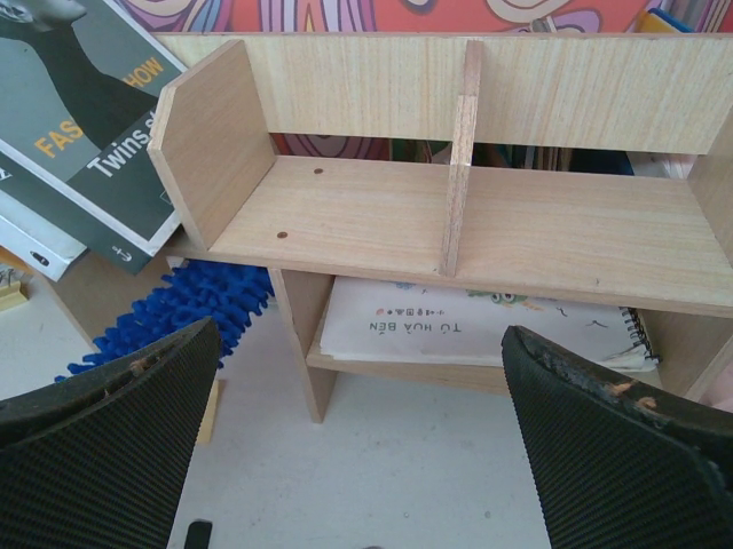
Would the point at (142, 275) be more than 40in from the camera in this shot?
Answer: No.
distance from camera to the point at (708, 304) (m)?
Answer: 0.280m.
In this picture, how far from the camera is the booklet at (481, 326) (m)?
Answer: 0.418m.
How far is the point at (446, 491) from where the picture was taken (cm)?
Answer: 44.9cm.
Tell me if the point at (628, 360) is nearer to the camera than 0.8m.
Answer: Yes.
